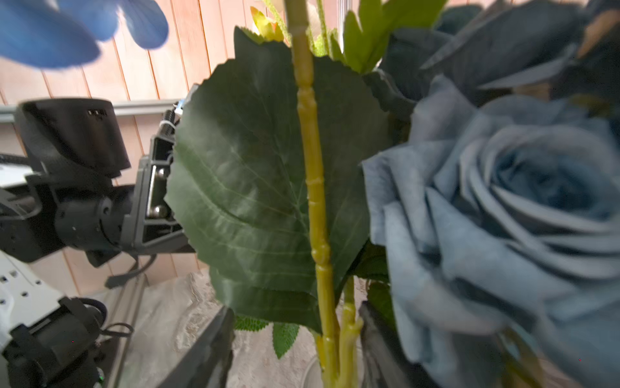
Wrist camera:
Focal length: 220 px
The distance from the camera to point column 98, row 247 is 18.9 cm.
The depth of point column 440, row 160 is 6.4 cm.
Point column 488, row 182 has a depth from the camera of 5.5 cm.
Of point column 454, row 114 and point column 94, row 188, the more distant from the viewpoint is point column 94, row 188.
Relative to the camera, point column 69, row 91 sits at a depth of 49.5 cm.
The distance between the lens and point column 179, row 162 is 8.6 cm.
